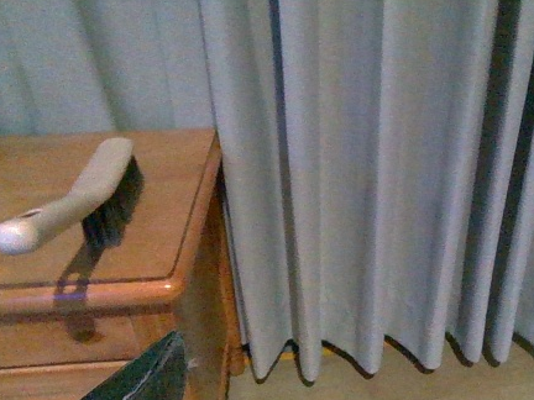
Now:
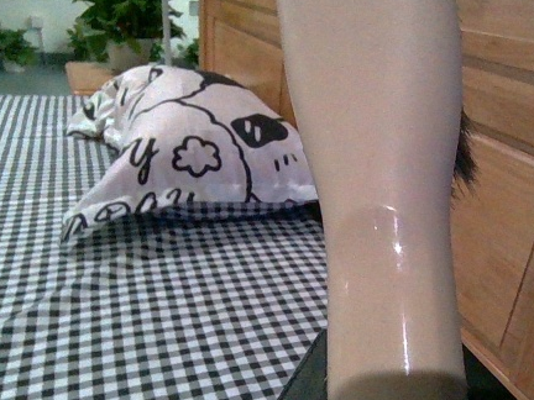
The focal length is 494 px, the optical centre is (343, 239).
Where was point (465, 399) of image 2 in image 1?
on the gripper
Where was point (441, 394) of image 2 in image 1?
on the gripper
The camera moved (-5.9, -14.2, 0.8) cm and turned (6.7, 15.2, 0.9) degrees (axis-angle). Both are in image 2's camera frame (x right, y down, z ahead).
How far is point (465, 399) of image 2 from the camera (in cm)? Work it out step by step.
Match in image 1: it moves with the camera, so can't triangulate
Estimated depth: about 7.7 cm
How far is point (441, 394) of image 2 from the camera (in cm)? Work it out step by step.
Match in image 1: it moves with the camera, so can't triangulate
Estimated depth: about 7.5 cm
